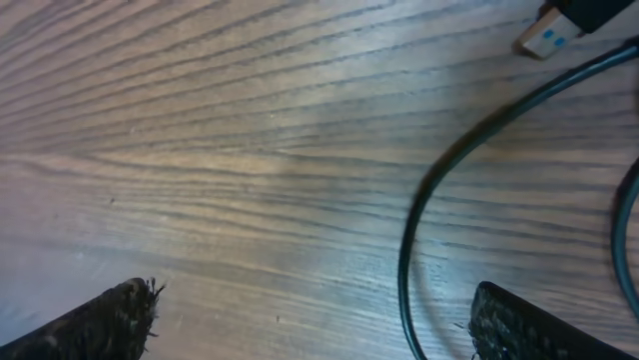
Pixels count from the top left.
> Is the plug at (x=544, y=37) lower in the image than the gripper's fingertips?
no
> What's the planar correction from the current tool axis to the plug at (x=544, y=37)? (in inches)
right by 2.8 inches; up by 2.7 inches
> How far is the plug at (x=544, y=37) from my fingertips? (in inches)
4.2 inches
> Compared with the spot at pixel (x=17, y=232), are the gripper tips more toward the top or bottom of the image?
bottom
